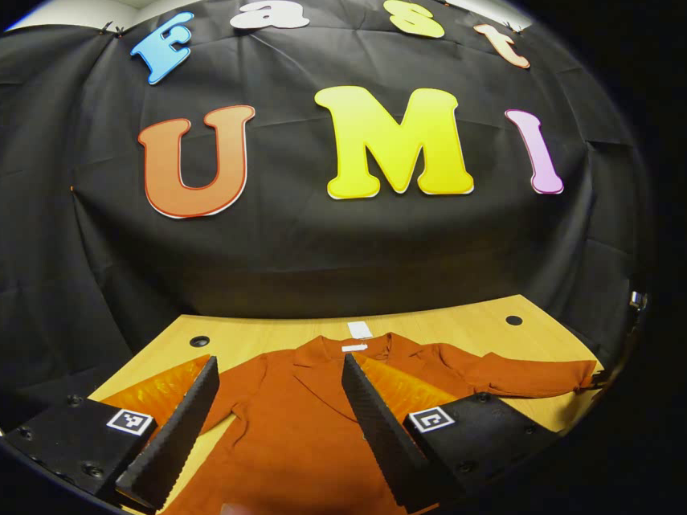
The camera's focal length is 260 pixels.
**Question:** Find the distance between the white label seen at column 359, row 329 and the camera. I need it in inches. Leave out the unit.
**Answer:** 23.4

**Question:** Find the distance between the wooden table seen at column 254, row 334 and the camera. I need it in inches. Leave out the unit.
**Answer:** 22.5

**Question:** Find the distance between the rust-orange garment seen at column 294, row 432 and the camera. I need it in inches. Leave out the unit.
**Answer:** 11.1

